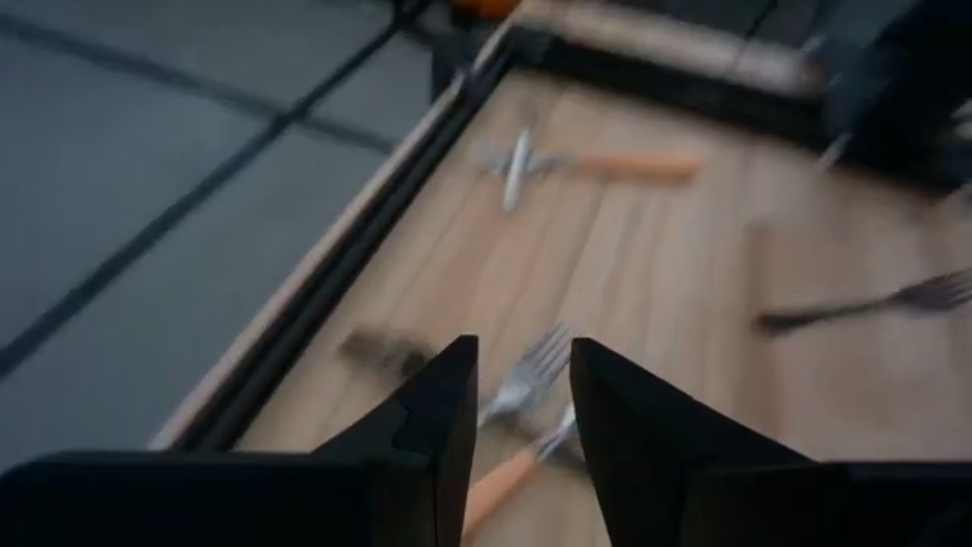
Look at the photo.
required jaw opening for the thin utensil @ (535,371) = 0.023 m
